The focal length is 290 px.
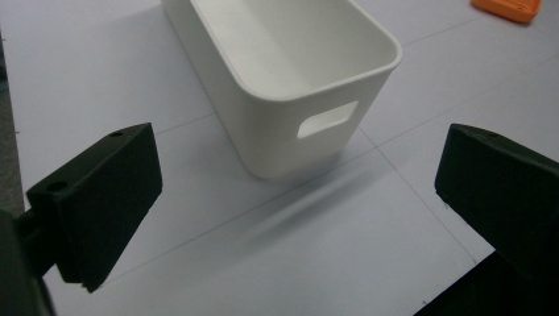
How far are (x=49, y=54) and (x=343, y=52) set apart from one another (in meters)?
0.269

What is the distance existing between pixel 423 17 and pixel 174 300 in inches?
15.53

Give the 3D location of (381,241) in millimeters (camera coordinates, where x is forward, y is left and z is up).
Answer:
(196, -70, -57)

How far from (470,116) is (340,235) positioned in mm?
179

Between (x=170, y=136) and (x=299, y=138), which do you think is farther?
(x=170, y=136)

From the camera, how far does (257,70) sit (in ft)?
0.899

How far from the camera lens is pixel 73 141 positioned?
0.717 feet

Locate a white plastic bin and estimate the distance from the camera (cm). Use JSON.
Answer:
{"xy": [290, 73], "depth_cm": 27.5}

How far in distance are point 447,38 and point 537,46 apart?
109 millimetres

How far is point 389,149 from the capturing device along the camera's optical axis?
0.781 ft

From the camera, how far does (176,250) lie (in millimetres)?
182

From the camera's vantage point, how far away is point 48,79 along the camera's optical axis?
25.0 cm

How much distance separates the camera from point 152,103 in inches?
9.65

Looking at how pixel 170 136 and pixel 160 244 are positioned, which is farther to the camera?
pixel 170 136

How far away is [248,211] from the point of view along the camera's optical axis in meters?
0.200

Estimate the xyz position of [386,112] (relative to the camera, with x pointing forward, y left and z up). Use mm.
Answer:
(260, -98, 42)

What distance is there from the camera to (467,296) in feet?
0.593

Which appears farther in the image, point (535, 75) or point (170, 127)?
point (535, 75)
